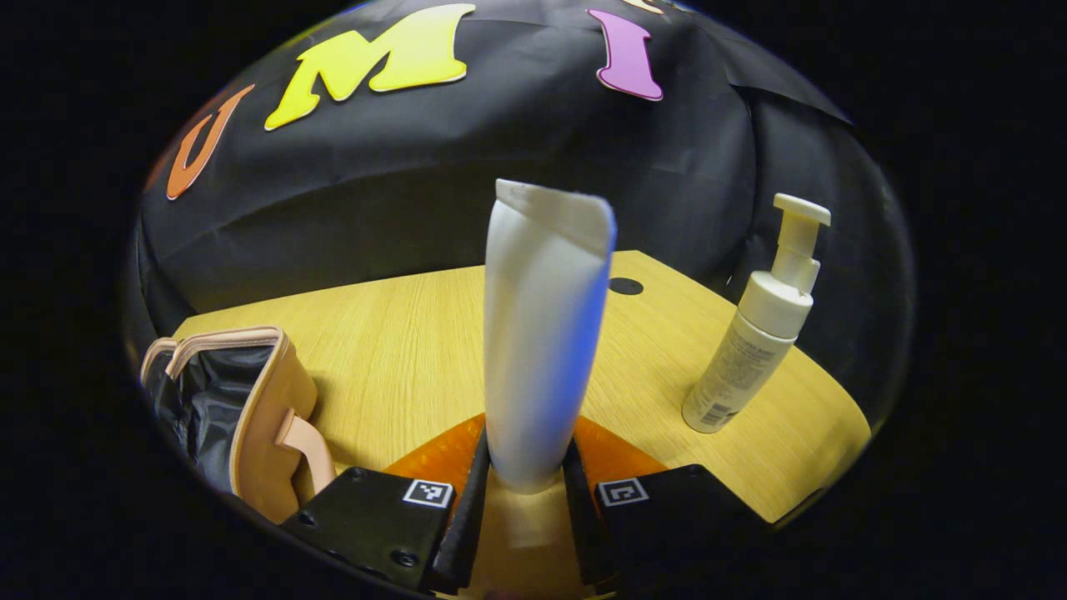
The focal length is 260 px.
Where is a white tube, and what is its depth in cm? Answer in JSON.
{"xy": [550, 244], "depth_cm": 5.8}
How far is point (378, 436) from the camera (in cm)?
13.7
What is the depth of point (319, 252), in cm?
29.9
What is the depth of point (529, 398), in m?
0.073
